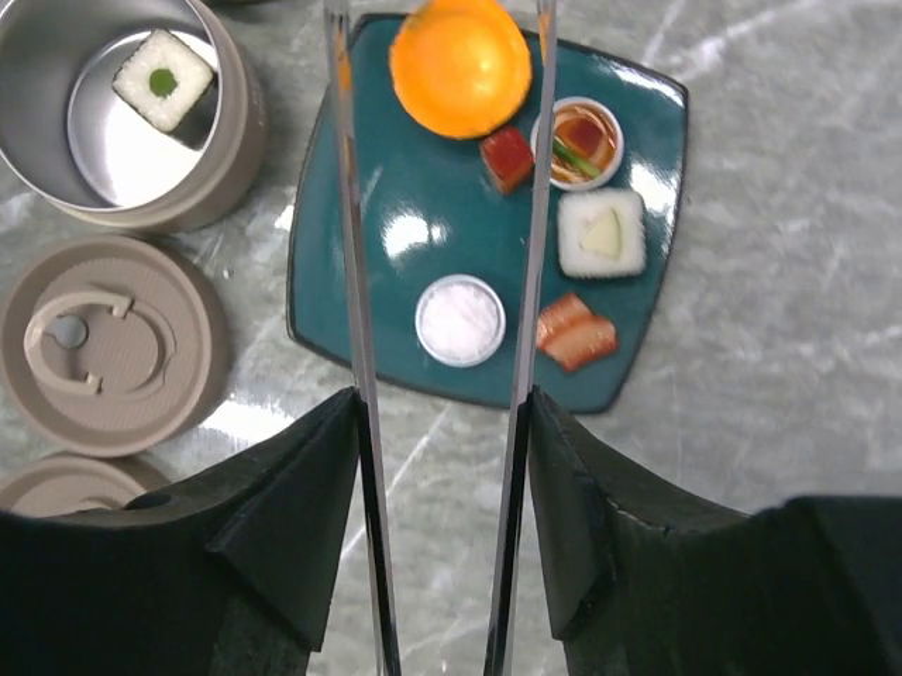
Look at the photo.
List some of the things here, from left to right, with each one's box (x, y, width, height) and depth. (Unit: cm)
1. beige pot lid: [0, 235, 230, 223], 28.4 cm
2. beige pot lid: [0, 453, 169, 65], 29.1 cm
3. white rice cube: [113, 30, 103, 104], 26.6 cm
4. dark green tray: [288, 14, 400, 399], 28.2 cm
5. orange bowl: [389, 0, 144, 139], 25.6 cm
6. small white round container: [414, 275, 92, 93], 26.2 cm
7. red food cube: [479, 127, 55, 67], 25.6 cm
8. small bowl of food: [530, 96, 96, 96], 26.1 cm
9. white rice cube: [558, 189, 87, 90], 26.0 cm
10. red food cube: [558, 117, 47, 41], 26.1 cm

